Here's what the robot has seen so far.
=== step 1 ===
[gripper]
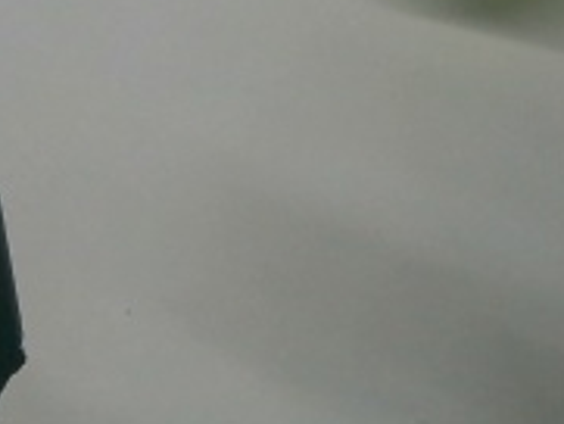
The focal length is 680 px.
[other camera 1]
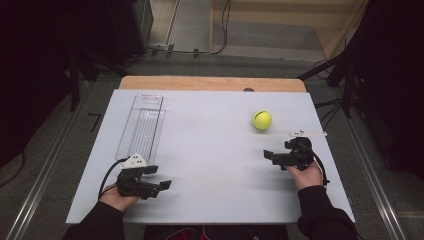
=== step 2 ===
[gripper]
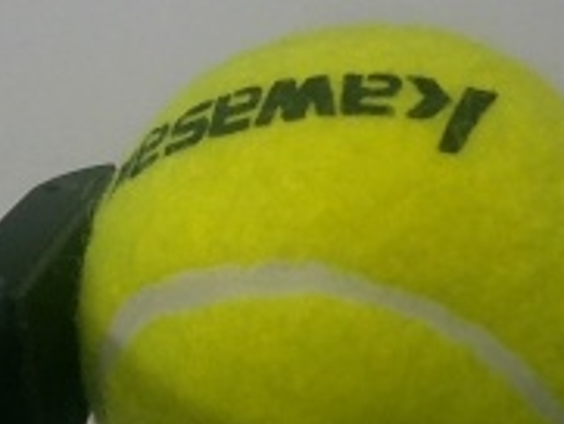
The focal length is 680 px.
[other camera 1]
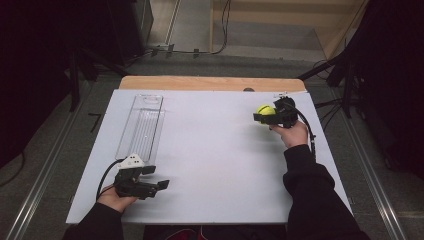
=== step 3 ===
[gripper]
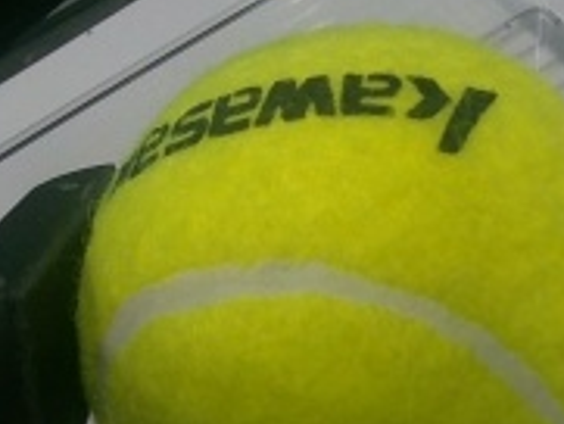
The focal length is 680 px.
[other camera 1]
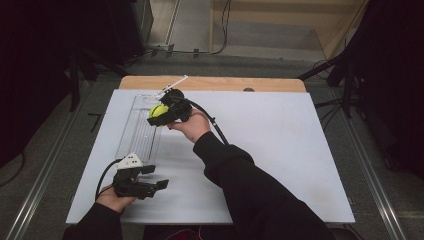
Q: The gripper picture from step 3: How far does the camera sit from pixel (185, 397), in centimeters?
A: 6.3
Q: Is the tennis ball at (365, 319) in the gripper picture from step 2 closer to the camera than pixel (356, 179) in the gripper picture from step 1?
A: Yep.
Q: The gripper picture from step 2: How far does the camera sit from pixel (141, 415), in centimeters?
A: 6.7
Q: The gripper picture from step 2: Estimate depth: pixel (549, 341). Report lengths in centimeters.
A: 6.0
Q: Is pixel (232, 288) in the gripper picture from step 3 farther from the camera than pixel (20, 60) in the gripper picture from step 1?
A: Nope.
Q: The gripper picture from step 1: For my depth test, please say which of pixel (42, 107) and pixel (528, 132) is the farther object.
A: pixel (42, 107)
